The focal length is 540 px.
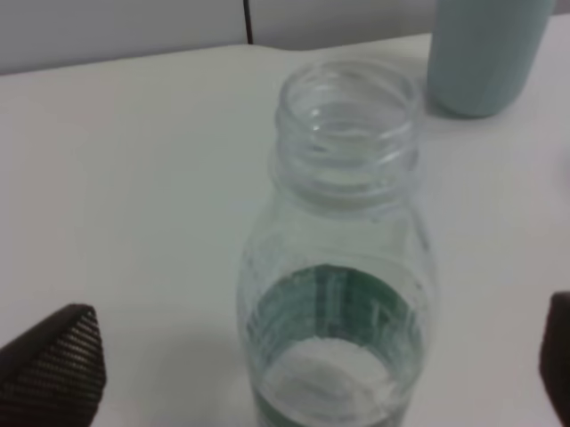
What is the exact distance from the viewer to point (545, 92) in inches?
17.46

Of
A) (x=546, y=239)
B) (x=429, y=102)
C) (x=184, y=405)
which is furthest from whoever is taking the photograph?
(x=429, y=102)

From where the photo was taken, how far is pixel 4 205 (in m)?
0.350

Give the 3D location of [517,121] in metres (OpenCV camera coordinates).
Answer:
(0.172, -0.072, 0.414)

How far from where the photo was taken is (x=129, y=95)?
446mm

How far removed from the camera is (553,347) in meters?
0.116

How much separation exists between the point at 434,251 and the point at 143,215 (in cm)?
18.0

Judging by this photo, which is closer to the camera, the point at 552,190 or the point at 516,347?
the point at 516,347

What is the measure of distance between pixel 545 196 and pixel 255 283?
19.8 cm

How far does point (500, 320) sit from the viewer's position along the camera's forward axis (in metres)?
0.283

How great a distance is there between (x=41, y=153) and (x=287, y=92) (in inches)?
7.43

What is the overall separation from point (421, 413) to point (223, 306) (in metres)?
0.112

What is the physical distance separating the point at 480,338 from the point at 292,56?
312 millimetres

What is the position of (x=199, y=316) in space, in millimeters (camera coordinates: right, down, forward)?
(-48, 53, 287)

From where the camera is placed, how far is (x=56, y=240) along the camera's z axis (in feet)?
1.074

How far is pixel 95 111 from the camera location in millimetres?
429

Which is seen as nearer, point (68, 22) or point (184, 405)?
point (184, 405)

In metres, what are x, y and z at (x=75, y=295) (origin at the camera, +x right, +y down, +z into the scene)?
(-0.118, 0.043, 0.298)

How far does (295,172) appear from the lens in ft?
1.184

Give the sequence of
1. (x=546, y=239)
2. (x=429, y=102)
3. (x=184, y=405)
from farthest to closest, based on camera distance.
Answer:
(x=429, y=102), (x=546, y=239), (x=184, y=405)

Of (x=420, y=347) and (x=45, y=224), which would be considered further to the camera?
(x=45, y=224)

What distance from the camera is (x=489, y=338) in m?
0.276

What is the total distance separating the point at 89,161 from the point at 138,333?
6.12 inches
